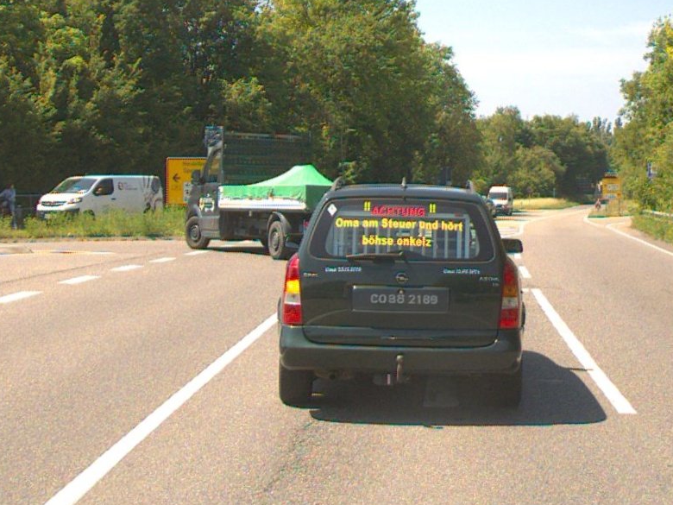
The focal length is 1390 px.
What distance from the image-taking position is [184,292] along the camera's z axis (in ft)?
60.3

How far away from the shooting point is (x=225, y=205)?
94.8 ft

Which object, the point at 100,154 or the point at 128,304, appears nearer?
the point at 128,304

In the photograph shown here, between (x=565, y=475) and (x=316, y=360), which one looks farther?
(x=316, y=360)

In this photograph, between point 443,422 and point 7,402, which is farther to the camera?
point 7,402

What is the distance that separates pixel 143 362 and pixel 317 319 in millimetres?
3063

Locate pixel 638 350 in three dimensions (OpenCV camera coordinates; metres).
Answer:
(2.77, 0.86, 12.66)

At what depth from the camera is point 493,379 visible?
372 inches

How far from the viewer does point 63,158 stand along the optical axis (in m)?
57.9

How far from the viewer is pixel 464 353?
8.63m

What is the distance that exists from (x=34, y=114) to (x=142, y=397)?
47.0 m

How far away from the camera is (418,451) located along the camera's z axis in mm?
8027

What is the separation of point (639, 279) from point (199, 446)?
15.2 meters

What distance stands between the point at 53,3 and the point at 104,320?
49910 millimetres

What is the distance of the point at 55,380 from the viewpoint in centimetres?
1046

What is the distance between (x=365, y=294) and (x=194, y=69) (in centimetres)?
6663

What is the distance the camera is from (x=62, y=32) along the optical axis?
5989 centimetres

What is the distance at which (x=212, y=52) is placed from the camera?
77.9 metres

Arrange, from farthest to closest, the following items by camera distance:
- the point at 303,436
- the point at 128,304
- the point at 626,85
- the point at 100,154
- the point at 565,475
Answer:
the point at 626,85 > the point at 100,154 > the point at 128,304 > the point at 303,436 > the point at 565,475

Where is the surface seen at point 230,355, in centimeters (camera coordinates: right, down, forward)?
(-89, 82, 1193)

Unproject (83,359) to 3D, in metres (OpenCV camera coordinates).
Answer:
(-2.06, 0.82, 11.64)

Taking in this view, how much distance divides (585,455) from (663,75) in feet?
218

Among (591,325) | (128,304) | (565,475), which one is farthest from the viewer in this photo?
(128,304)
